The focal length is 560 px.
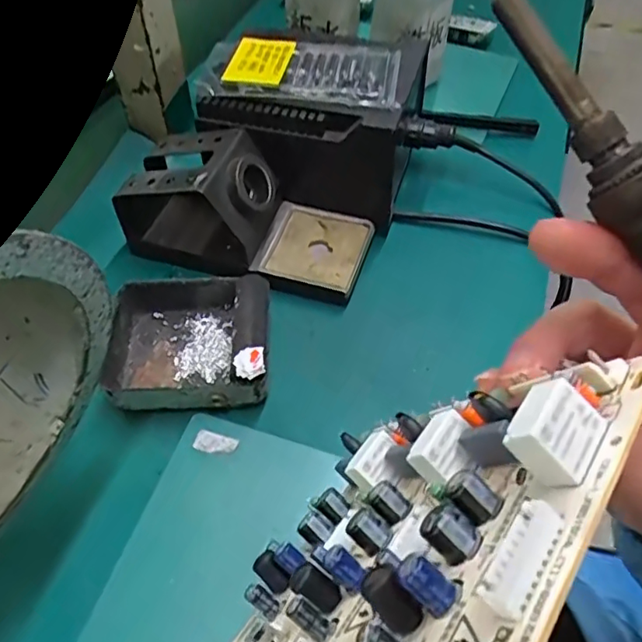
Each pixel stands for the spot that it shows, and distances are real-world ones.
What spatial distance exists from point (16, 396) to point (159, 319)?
120 mm

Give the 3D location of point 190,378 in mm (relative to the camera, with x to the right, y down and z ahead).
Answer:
(-79, 35, 336)

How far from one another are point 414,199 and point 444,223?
0.202ft

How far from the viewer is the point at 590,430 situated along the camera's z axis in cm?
12.6

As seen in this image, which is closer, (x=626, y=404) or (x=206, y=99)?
(x=626, y=404)

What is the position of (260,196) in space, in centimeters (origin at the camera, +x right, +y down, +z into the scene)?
(-4.0, -8.3, 37.2)

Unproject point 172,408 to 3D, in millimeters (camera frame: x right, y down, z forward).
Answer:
(-86, 51, 323)

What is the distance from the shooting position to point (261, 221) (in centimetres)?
37.7

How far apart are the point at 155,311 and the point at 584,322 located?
26.7cm

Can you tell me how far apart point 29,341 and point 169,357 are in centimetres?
11.2

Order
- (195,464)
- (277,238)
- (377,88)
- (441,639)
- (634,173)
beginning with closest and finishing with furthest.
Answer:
(441,639), (634,173), (195,464), (377,88), (277,238)

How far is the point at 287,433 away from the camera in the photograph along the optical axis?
317 millimetres

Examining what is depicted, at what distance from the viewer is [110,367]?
1.066ft

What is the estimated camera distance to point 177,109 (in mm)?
417

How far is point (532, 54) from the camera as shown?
15.3 centimetres

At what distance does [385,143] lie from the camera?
347 millimetres

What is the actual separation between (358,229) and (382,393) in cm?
12.5

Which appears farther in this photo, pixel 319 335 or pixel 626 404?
pixel 319 335

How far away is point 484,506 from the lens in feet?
0.449

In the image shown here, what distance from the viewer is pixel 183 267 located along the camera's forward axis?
0.395 metres

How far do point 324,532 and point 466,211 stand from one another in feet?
1.038

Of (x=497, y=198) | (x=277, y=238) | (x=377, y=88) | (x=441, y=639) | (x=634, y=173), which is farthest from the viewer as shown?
(x=497, y=198)

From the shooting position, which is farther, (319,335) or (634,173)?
(319,335)
